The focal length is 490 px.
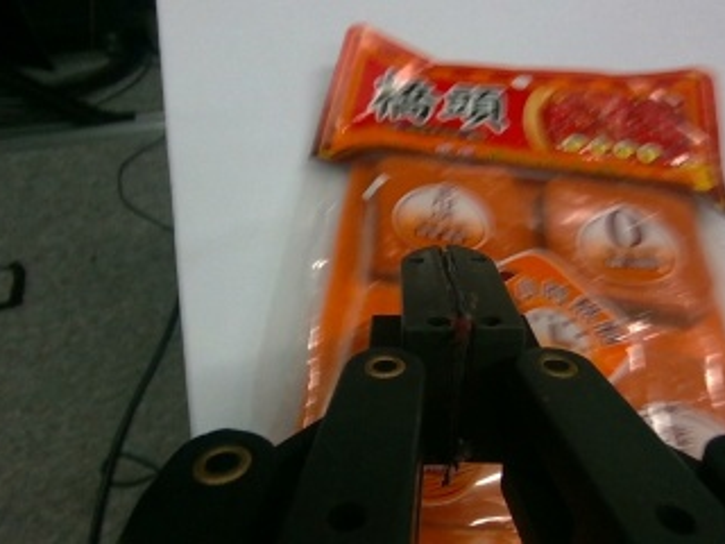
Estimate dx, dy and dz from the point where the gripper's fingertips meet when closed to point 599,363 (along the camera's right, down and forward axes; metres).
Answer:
(0.053, 0.020, 0.030)

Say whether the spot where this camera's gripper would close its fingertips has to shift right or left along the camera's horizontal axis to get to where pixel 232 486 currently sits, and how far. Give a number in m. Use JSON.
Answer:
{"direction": "left", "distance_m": 0.031}

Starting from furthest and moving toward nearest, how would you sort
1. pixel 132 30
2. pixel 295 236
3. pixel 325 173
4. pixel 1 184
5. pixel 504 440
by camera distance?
pixel 132 30, pixel 1 184, pixel 325 173, pixel 295 236, pixel 504 440

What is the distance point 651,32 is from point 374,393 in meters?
0.353

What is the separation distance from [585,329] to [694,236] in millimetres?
73

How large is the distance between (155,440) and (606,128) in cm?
79.5

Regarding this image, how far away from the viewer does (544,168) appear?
20.4 centimetres

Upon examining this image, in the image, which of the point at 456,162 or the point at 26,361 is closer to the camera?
the point at 456,162

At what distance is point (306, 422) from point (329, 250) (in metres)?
0.067

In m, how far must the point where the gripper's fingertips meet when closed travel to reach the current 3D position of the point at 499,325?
0.039

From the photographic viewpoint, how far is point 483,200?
0.605 ft

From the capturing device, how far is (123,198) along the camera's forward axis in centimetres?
109.6

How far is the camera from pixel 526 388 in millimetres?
64

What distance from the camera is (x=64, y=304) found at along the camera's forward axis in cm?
93.9

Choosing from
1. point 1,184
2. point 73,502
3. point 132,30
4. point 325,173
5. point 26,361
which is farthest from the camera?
point 132,30

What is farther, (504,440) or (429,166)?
(429,166)

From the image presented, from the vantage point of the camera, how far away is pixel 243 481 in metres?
0.053

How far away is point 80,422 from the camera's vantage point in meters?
0.812

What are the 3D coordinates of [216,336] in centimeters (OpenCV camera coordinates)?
(-5.0, 2.2, 17.2)

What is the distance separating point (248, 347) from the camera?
0.557ft

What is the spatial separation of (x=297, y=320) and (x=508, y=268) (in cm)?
7.5

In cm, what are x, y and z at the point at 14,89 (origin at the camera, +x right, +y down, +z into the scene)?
(-75.7, -39.9, 112.4)

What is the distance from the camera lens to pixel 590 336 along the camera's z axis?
14.7cm

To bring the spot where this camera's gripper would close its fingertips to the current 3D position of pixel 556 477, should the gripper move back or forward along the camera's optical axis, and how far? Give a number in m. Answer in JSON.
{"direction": "back", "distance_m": 0.058}

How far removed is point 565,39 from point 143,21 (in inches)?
56.16

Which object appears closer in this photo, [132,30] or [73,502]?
[73,502]

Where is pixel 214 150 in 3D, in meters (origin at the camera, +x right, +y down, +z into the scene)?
(-0.067, -0.055, 0.229)
